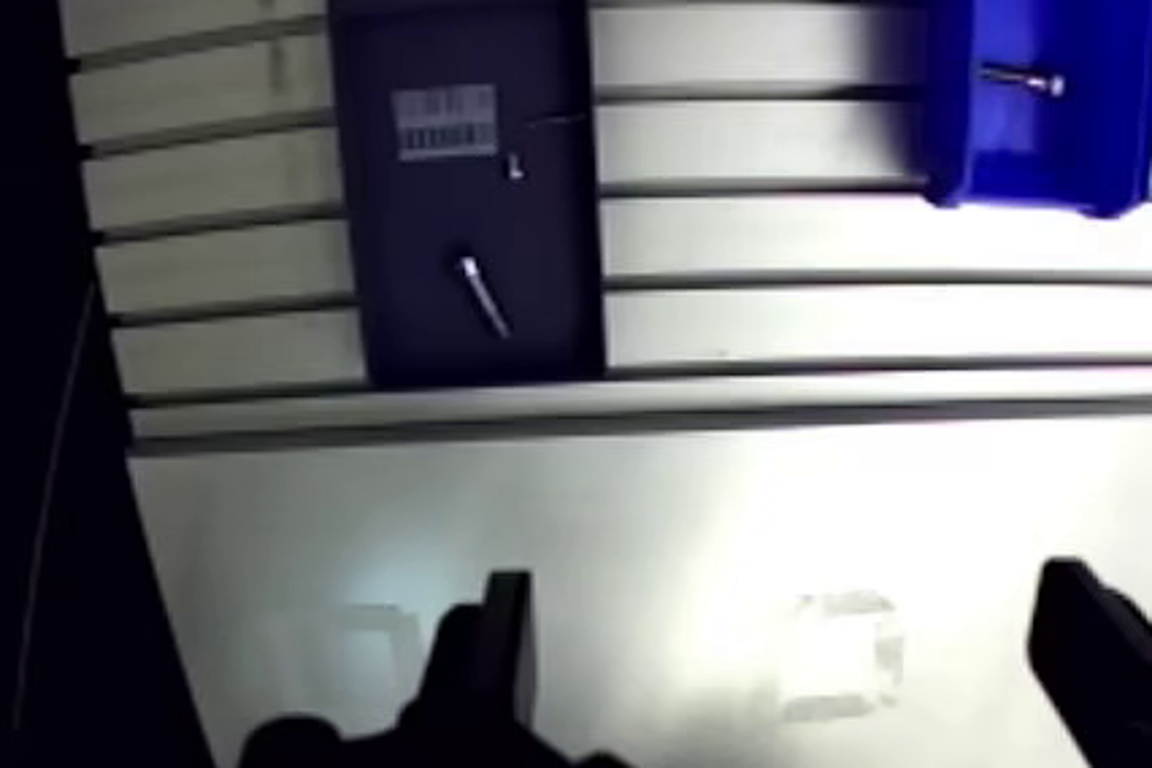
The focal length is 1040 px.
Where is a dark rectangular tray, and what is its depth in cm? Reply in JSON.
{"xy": [544, 317], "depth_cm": 54.1}
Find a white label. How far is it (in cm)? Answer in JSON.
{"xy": [444, 125], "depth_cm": 49.8}
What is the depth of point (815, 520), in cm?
58.6
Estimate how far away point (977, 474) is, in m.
0.574
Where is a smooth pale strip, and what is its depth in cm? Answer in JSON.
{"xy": [628, 534], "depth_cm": 59.0}
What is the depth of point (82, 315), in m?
0.570
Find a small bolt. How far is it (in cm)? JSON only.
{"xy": [477, 290], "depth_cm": 52.5}
